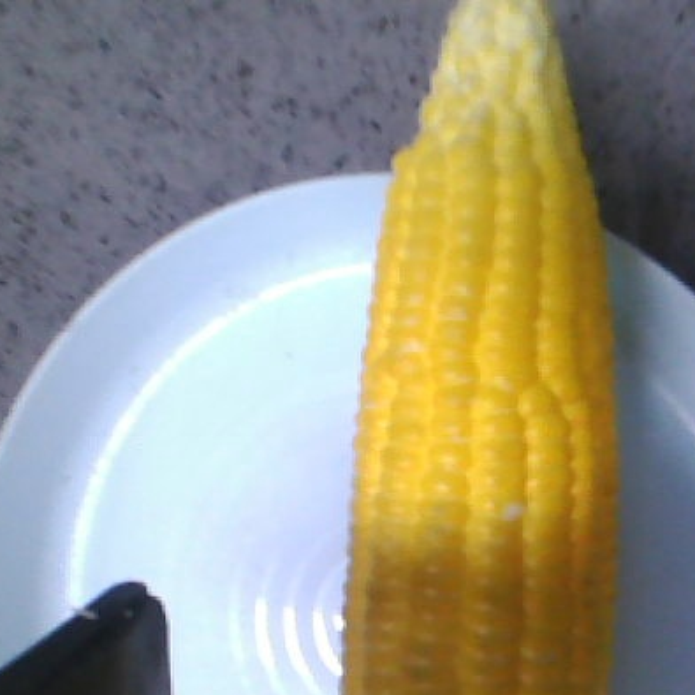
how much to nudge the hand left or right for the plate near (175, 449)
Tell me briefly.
It's 63 mm to the left.

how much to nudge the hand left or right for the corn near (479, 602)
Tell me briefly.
It's 4 mm to the right.

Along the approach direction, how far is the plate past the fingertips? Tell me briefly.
Close to 87 mm.

